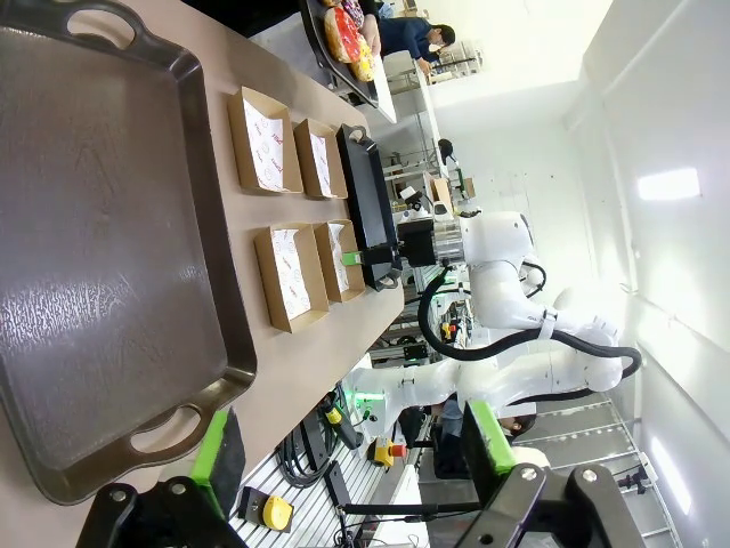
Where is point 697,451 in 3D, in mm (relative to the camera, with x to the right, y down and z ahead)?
(2615, 1349, 2263)

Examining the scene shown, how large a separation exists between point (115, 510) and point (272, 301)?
466 mm

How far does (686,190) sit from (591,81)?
1.78 metres

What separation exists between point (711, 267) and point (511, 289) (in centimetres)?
249.6

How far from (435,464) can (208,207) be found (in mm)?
3407

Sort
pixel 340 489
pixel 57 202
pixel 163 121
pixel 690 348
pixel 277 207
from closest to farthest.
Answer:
pixel 57 202, pixel 163 121, pixel 277 207, pixel 340 489, pixel 690 348

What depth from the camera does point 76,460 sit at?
0.762 ft

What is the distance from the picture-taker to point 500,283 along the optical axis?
2.309 ft

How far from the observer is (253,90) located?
525 mm

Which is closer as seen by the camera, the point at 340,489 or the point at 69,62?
the point at 69,62

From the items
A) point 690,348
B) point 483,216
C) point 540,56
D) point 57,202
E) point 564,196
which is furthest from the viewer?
point 564,196

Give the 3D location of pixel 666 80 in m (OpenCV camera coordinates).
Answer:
(2.123, -1.393, 2.092)

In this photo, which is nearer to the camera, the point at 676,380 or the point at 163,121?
the point at 163,121

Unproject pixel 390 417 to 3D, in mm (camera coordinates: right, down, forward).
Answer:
(75, 387, 1116)

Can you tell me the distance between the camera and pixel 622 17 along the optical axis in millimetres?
2347

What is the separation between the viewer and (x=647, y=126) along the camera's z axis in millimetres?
2582

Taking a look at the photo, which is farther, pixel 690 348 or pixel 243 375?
pixel 690 348

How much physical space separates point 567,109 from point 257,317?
177.67 inches

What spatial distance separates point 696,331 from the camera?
7.688 ft

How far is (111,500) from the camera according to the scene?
0.08 m

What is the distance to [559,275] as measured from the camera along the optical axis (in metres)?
4.34

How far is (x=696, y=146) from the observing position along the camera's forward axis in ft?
6.50

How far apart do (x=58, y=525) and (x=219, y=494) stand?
0.24 metres
